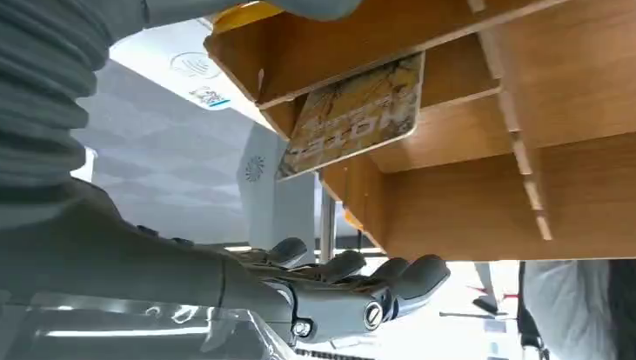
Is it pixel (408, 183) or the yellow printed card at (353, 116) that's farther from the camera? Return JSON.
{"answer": "pixel (408, 183)"}
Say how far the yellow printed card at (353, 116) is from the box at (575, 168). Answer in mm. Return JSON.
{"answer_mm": 137}
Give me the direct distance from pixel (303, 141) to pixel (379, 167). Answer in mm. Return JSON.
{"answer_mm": 126}
